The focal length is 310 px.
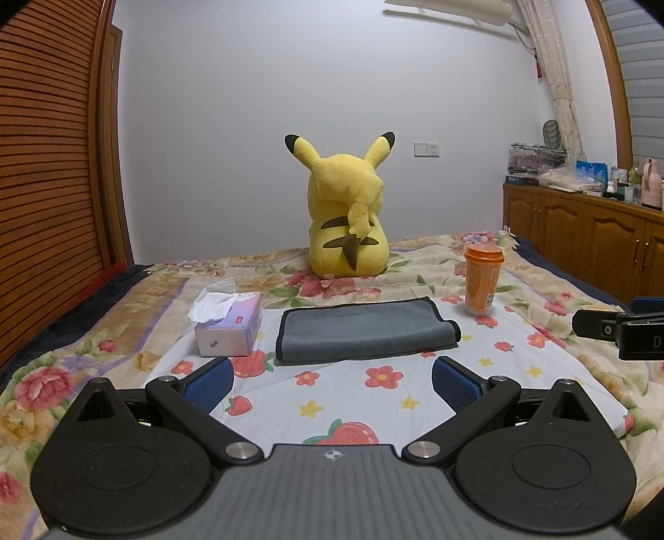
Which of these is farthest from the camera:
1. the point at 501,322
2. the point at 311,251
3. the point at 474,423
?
the point at 311,251

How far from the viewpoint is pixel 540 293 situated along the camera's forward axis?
712mm

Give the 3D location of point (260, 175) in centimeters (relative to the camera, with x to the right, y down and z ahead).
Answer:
(-44.0, -66.6, 171.8)

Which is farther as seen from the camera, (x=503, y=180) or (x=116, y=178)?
(x=503, y=180)

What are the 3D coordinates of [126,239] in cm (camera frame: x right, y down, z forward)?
(-136.3, -31.5, 167.0)

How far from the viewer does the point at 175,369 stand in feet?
1.446

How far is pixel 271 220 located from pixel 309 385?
60.89 inches

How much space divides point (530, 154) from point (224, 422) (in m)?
2.068

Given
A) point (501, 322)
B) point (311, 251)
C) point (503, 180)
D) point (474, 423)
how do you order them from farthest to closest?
1. point (503, 180)
2. point (311, 251)
3. point (501, 322)
4. point (474, 423)

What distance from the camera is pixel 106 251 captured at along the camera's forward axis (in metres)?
0.807

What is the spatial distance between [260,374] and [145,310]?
421mm

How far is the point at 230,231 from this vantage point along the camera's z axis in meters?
1.816

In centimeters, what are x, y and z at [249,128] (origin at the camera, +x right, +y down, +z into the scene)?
(-50.7, -94.1, 160.9)

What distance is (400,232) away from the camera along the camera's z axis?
1.937 metres

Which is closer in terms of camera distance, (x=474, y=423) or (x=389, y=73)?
(x=474, y=423)

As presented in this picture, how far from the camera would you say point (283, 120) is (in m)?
1.618

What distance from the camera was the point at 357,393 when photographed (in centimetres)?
39.5

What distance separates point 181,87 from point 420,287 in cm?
182.9

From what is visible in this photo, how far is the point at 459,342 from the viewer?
498mm

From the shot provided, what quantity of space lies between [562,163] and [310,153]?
1713 mm

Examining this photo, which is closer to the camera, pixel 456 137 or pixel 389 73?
pixel 389 73

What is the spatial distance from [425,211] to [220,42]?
174.0 cm

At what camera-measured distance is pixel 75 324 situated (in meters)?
0.525
